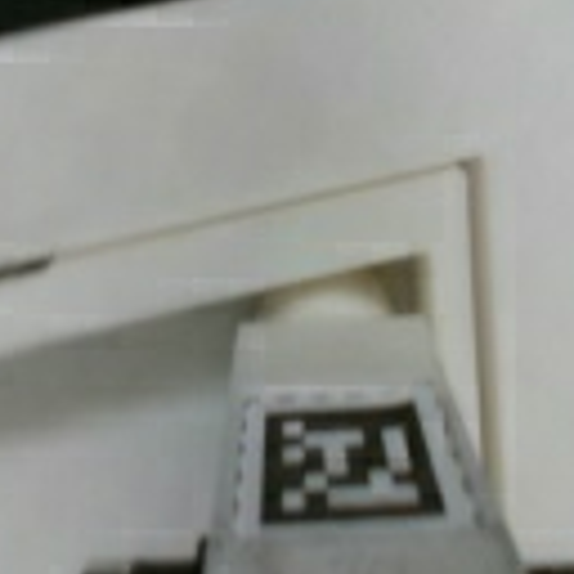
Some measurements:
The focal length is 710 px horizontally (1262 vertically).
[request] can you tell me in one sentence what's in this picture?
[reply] it's a blurry close-up of a pale piece with a black and white square marker on it, sitting by the inside corner of a white angled frame on a white surface.
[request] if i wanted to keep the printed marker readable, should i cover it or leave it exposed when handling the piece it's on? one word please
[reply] exposed
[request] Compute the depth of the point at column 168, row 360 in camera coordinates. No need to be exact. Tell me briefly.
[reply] It's 0.15 m away.
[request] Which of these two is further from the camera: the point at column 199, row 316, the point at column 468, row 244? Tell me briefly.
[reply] The point at column 199, row 316 is more distant.
